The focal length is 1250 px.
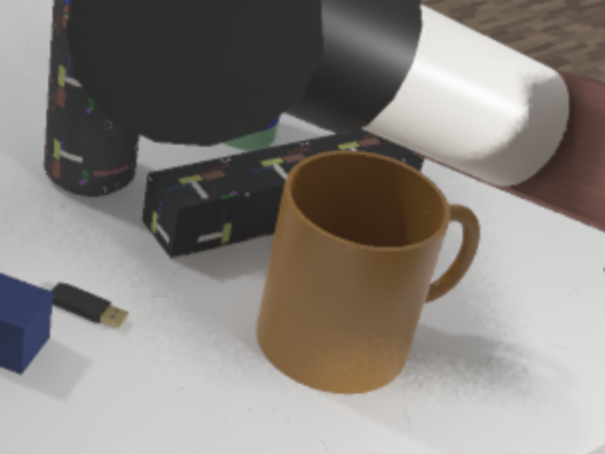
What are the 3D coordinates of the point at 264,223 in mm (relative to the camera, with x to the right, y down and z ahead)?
(-24, -2, 793)

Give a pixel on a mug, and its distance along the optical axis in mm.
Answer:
(348, 290), 656 mm

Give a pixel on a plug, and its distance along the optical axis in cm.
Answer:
[87, 306], 70.8 cm

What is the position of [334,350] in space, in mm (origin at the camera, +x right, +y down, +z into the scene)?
(17, 67, 681)

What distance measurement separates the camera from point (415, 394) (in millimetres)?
712

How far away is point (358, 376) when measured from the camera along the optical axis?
69.5 cm

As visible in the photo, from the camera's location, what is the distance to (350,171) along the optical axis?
71.4 cm

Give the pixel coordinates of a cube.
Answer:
(9, 322)

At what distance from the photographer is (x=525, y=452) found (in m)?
0.691

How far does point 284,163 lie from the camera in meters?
0.801

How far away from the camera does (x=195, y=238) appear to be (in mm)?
767

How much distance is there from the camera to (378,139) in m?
0.843

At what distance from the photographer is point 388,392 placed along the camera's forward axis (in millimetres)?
709
